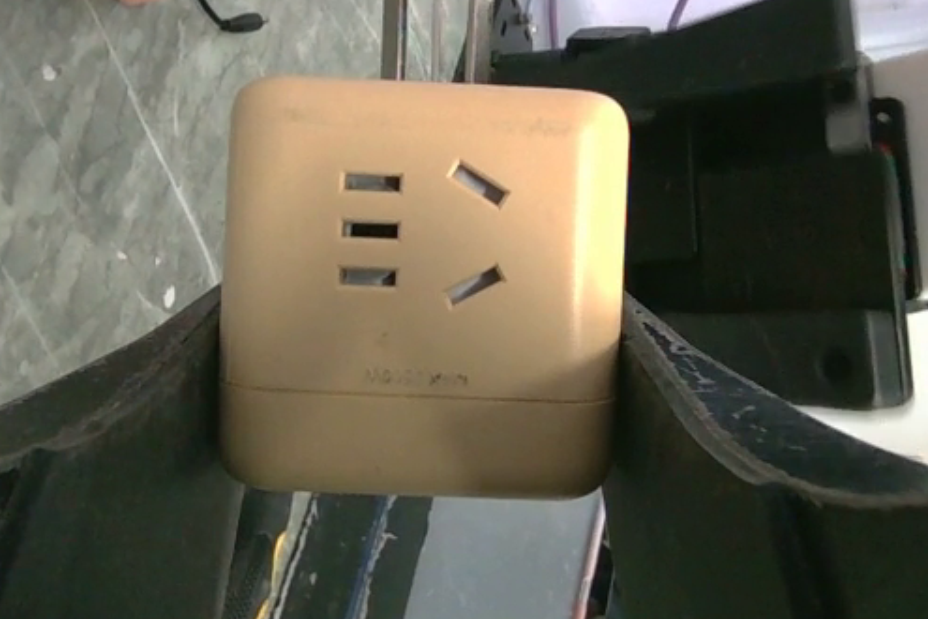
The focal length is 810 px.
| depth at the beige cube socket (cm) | 10.9 |
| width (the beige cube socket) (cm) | 5.5 |
